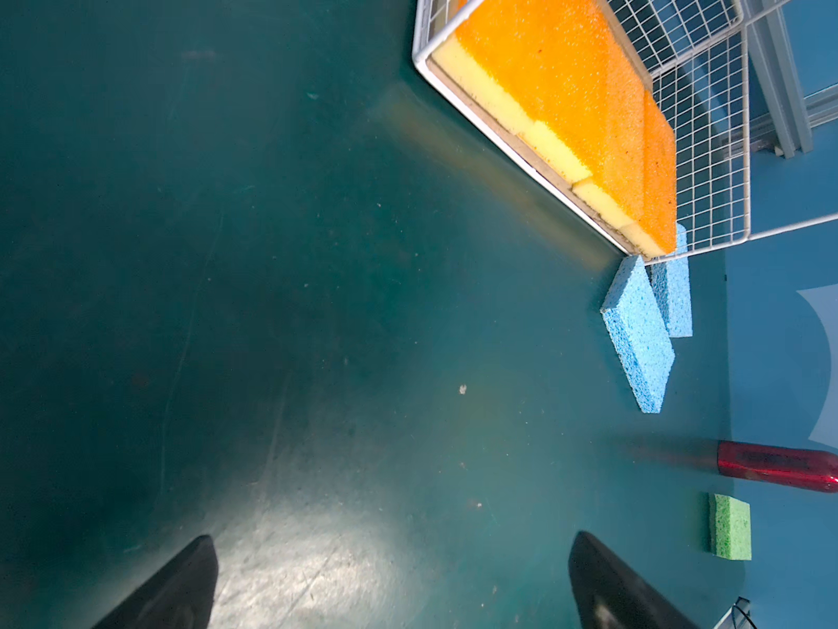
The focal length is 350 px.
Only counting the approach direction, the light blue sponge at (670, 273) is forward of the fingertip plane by 28.6 cm.
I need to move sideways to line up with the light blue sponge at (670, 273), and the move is 28.6 cm right.
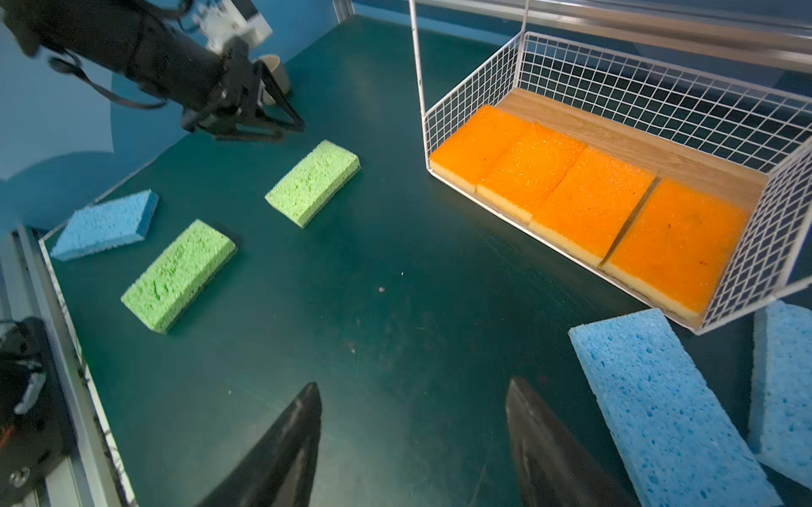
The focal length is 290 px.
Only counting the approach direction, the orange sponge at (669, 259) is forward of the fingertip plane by 14.2 cm.
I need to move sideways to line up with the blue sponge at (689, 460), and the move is 19.0 cm right.
